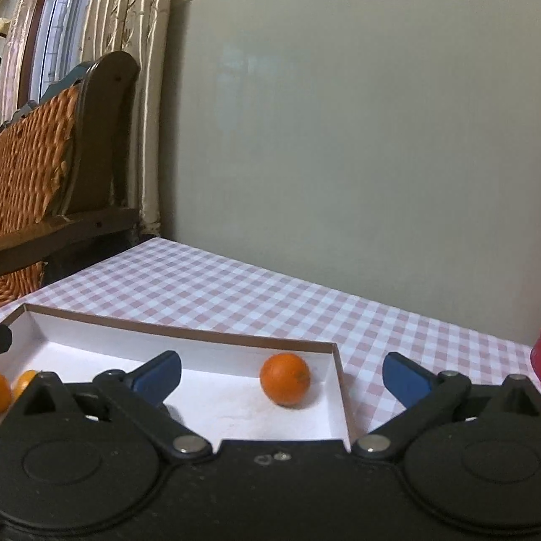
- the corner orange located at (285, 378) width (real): 0.042 metres
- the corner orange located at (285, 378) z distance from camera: 0.234 metres
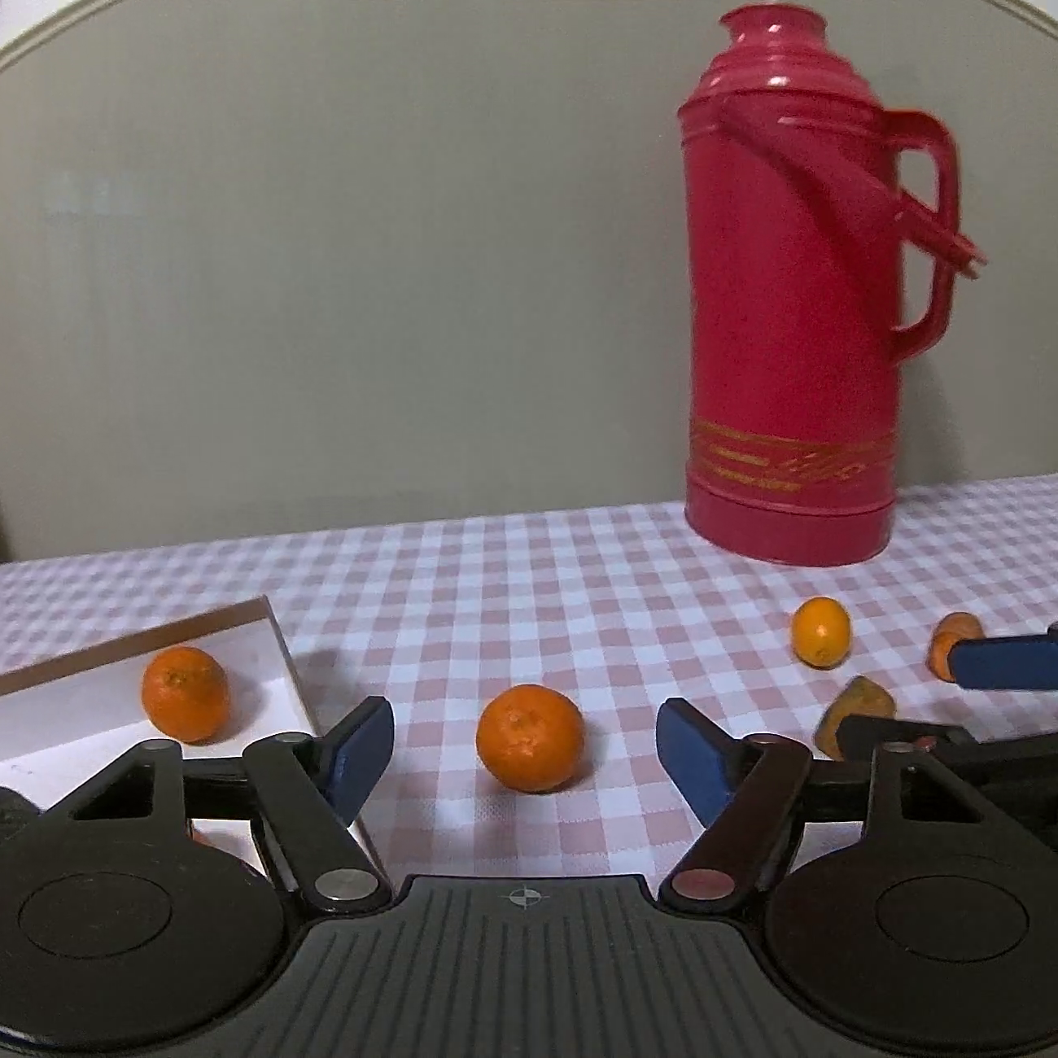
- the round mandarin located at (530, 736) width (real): 0.039 metres
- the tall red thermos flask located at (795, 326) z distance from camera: 0.299 metres
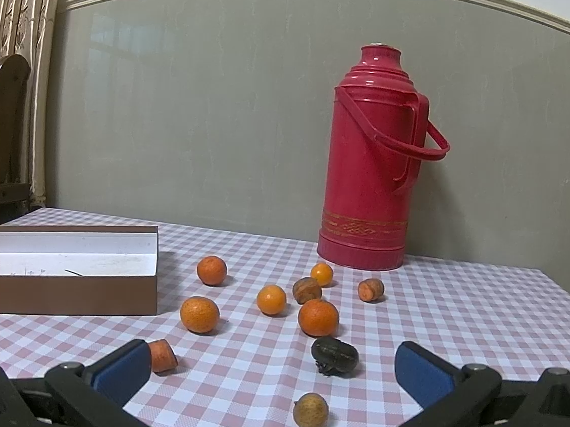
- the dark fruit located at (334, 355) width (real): 0.043 metres
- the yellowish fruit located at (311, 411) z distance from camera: 0.241 metres
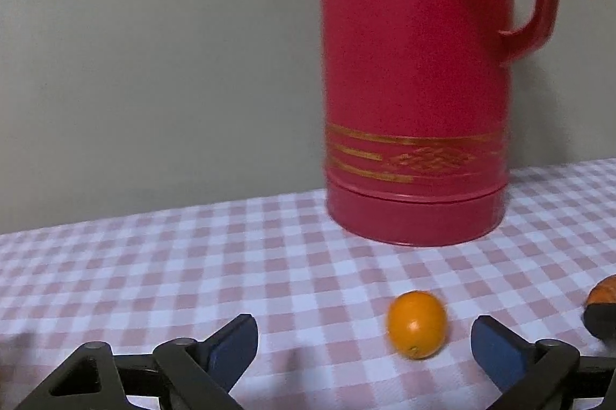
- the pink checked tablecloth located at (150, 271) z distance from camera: 0.252 metres
